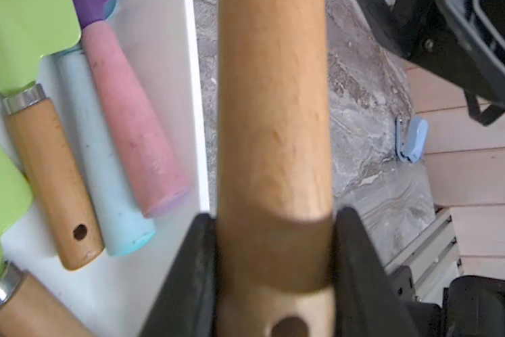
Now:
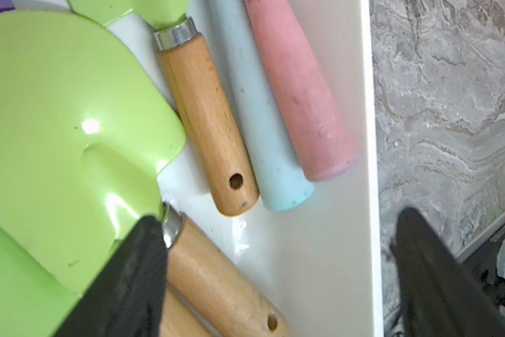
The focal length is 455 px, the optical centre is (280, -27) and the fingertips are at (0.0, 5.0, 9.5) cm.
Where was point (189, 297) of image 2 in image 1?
out of view
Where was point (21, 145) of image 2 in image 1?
out of view
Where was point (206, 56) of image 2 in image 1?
[53, 116]
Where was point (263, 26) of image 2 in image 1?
[105, 85]
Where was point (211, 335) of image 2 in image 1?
out of view
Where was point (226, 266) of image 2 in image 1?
[66, 319]
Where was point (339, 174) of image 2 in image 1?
[170, 208]
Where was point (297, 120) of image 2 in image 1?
[133, 162]
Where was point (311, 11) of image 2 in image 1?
[153, 75]
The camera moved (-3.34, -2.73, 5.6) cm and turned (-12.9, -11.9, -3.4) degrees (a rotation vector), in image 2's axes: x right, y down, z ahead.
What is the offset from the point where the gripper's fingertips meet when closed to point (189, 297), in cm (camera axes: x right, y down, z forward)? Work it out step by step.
Same point in image 1: out of view, so can't triangulate
Depth ≈ 19.3 cm
Right of the camera ≈ -3.9 cm
Down from the camera ≈ 12.9 cm
From the fingertips = (right, down, depth) − fingertips = (-3.9, 12.9, 19.3) − (0.0, 5.0, 9.5) = (-3.9, 7.9, 9.8) cm
Would the fingertips close on that exact spot? no
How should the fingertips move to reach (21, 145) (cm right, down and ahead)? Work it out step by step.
Same point in image 1: out of view, so can't triangulate
Depth ≈ 15.5 cm
Right of the camera ≈ -8.8 cm
Down from the camera ≈ 5.5 cm
From the fingertips = (right, down, depth) − fingertips = (-8.8, 5.5, 15.5) − (0.0, 5.0, 9.5) = (-8.8, 0.5, 6.0) cm
Would the fingertips close on that exact spot? no
